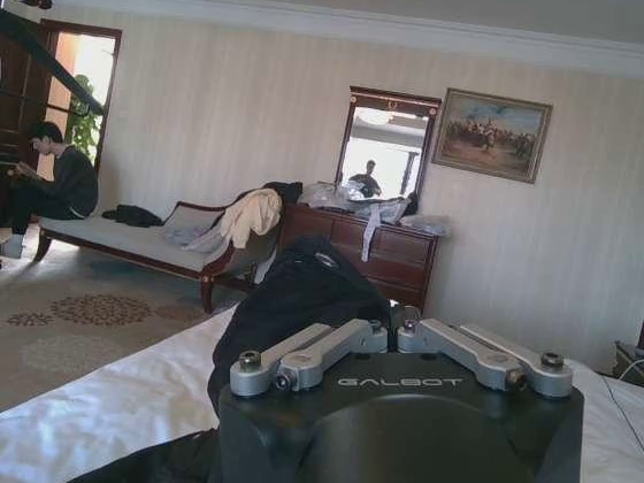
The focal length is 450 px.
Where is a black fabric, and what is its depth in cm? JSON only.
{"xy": [131, 215], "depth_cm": 403.1}
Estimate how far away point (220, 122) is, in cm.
408.5
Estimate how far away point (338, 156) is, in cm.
382.5
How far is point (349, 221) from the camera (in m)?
3.311
